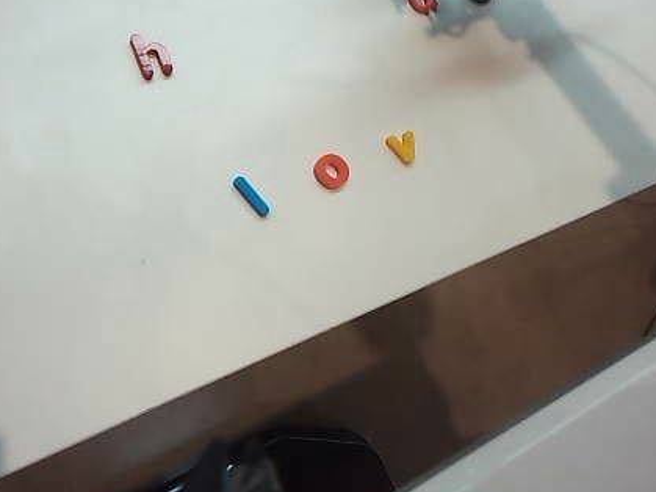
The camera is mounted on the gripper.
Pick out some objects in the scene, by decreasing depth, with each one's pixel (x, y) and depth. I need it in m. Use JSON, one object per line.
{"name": "yellow letter v", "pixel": [404, 148], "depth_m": 0.521}
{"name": "red letter o", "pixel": [331, 171], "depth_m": 0.497}

